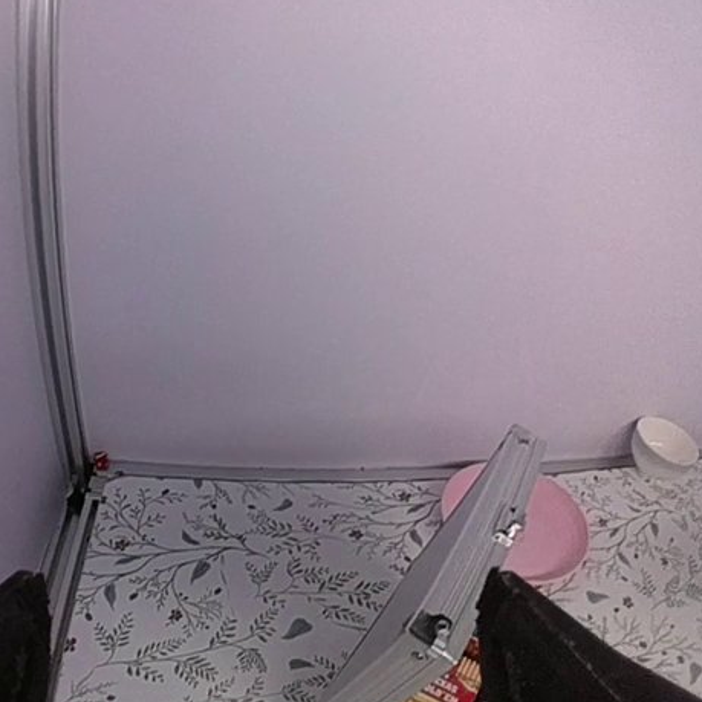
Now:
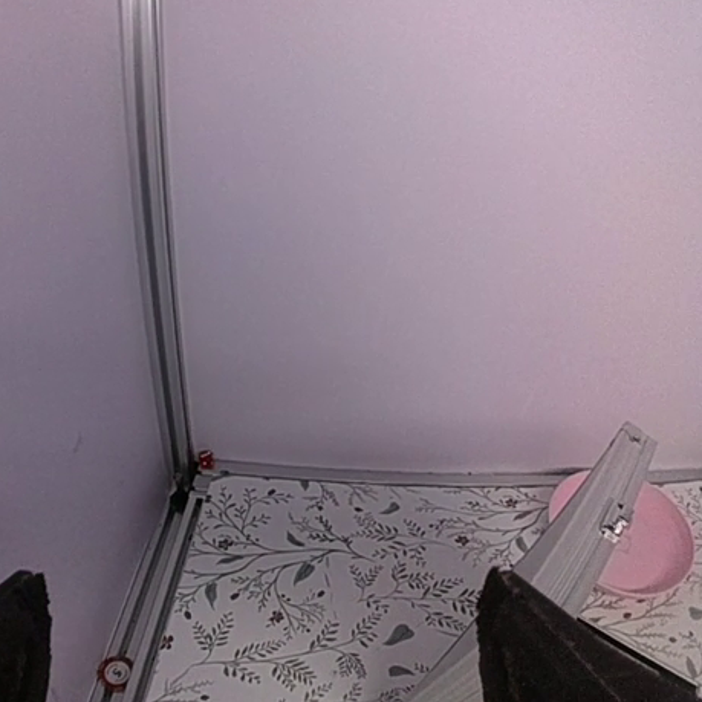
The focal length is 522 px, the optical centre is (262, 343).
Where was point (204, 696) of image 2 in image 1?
[110, 697]
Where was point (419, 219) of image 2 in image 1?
[306, 221]
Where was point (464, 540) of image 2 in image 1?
[358, 534]
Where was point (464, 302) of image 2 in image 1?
[350, 302]
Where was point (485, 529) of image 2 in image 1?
[378, 523]
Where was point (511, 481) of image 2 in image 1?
[404, 475]
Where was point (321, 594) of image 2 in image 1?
[218, 591]
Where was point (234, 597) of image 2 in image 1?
[133, 597]
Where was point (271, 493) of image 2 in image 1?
[165, 492]
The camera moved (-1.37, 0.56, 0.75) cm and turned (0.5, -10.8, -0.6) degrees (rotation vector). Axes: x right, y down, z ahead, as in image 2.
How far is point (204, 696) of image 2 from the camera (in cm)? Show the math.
In image 1: (110, 697)
Lens distortion: too large to triangulate
Depth ≈ 37.5 cm
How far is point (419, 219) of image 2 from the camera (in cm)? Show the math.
In image 1: (306, 221)
Lens distortion: too large to triangulate
Depth ≈ 49.0 cm
